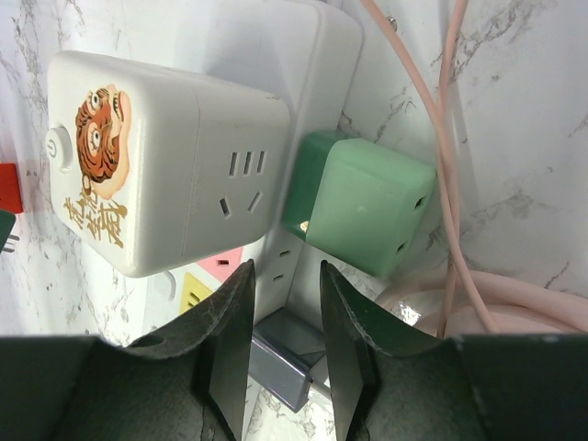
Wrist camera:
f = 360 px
Spin the picture a full turn in its own plane. Which side of the white cube at [138, 165] is the green adapter at [367, 207] on then, left or right?
a. left
b. right
Answer: b.
Does moving the grey plug at [287, 360] a short way to the right in the image take it farther from the white cube at [138, 165]?
a. no
b. yes
Answer: b.
